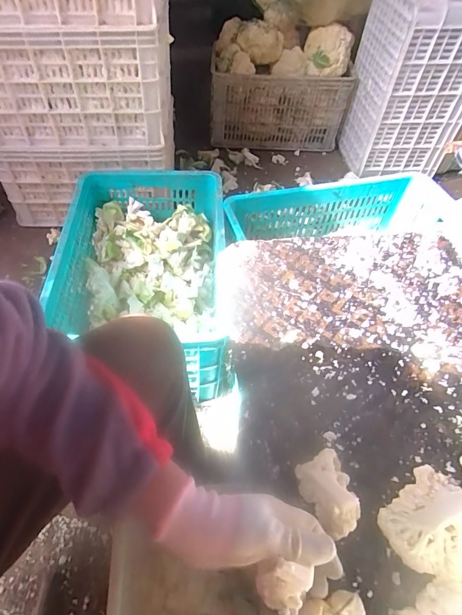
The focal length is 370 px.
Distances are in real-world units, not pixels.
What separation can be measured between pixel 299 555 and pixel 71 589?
56.4 centimetres

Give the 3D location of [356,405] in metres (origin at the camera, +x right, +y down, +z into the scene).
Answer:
(0.156, 0.126, 0.476)

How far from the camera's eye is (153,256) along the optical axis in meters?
0.93

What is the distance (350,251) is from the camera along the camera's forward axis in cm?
66.3

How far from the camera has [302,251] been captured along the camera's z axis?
2.162ft

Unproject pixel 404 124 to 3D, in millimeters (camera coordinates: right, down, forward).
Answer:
(586, -620, 1381)

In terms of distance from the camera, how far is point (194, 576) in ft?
1.79

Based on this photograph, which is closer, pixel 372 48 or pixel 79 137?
pixel 79 137

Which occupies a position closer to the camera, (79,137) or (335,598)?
(335,598)

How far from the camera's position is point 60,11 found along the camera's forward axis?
787 mm

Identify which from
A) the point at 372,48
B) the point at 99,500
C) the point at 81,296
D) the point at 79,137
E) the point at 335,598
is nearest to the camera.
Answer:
the point at 99,500

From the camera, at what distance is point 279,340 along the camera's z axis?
0.54 m

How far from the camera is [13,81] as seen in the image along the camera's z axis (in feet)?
2.85

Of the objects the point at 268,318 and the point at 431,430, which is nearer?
the point at 431,430

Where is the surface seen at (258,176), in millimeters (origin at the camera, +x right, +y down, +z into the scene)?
(100, -519, 1540)

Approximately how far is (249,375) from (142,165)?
0.79m

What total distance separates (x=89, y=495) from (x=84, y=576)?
513 millimetres

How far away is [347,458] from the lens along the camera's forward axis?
431 mm

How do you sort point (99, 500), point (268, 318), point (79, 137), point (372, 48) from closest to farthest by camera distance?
point (99, 500) < point (268, 318) < point (79, 137) < point (372, 48)

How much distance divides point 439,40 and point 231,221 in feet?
2.90

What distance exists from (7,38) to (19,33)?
0.03m

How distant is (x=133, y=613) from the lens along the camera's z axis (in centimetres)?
50.6

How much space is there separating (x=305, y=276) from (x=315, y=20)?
4.180 feet
